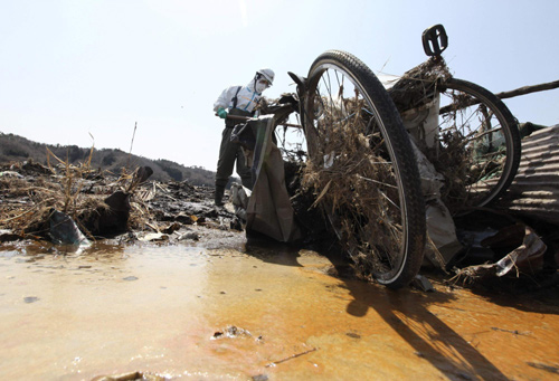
In this photo, of the point at [472, 196] and the man in protective suit @ [243, 108], the one closer to the camera is the point at [472, 196].
Judging by eye, the gray coveralls @ [230, 158] are 3.9m from the camera.
The torn tarp @ [269, 188] sits 2.5m from the camera.
Comparing the point at [299, 216] with the point at [384, 247], the object at greater depth is the point at [299, 216].
The distance between the camera and the point at [34, 215] comes out to 2.2m.
